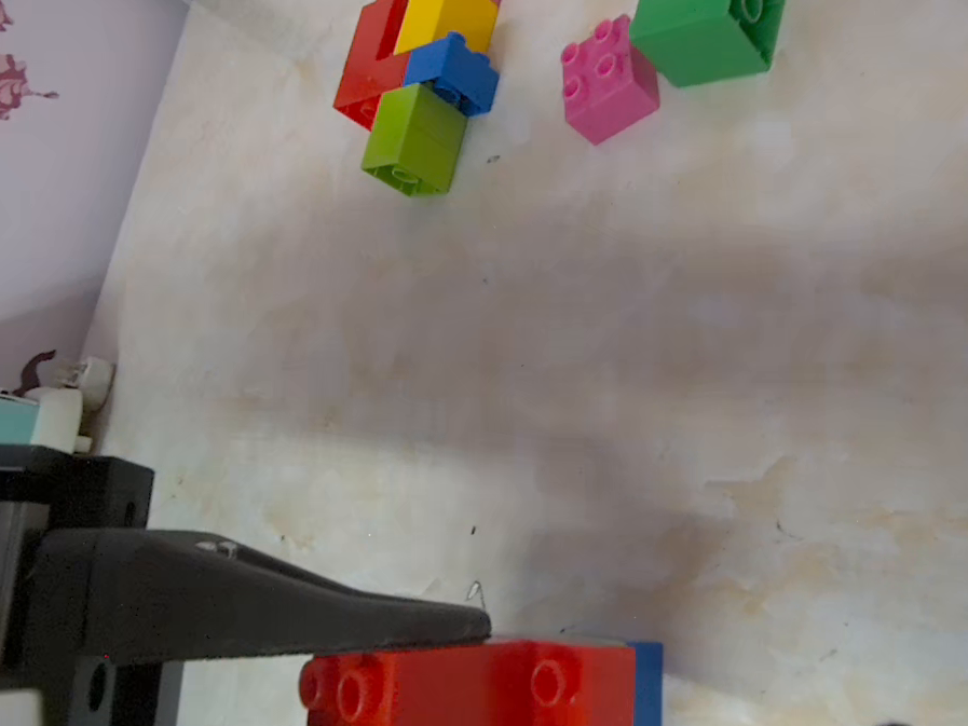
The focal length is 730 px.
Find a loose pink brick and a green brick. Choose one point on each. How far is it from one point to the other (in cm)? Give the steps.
Loose pink brick: at (608, 78), depth ≈ 26.9 cm
Green brick: at (710, 2), depth ≈ 23.4 cm
Difference across the image ≈ 3.2 cm
Depth difference = 26.9 − 23.4 = 3.5 cm
Distance = √(difference across the image² + depth difference²) = √(3.2² + 3.5²) = 4.7 cm
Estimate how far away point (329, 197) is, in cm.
43.7
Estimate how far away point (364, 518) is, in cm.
33.1
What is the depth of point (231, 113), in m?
0.58
